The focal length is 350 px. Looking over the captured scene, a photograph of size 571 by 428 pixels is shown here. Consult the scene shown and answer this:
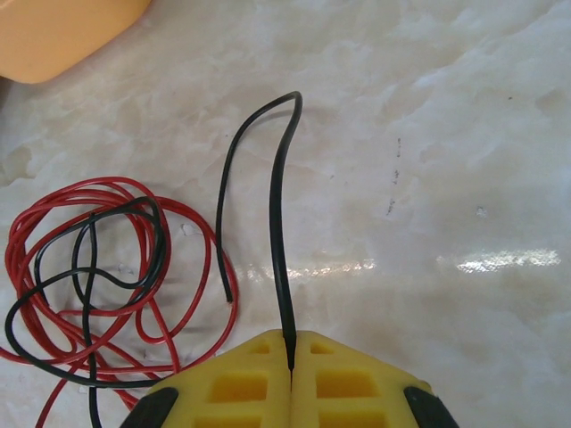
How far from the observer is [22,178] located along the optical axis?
0.831 ft

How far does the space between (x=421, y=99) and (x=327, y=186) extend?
0.063 m

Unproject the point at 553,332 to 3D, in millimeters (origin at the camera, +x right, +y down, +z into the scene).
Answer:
(114, 49, 147)

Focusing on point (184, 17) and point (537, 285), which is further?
point (184, 17)

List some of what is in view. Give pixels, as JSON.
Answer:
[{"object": "black cable", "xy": [84, 267]}]

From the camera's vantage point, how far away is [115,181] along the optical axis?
205mm

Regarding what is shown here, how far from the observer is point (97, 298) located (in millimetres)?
221

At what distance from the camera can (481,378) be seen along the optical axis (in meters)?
0.154

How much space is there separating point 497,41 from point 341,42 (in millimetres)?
76

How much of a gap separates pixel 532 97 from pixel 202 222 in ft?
0.576

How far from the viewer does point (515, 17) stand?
0.539 ft

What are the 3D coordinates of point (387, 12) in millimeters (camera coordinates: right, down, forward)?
(54, -108, 183)

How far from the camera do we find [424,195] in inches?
6.65

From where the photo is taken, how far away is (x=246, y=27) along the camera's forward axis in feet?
0.685

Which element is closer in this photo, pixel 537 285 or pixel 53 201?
pixel 537 285

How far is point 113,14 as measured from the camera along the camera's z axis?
21.4cm

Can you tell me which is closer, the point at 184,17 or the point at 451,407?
the point at 451,407

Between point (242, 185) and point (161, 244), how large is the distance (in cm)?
5.4
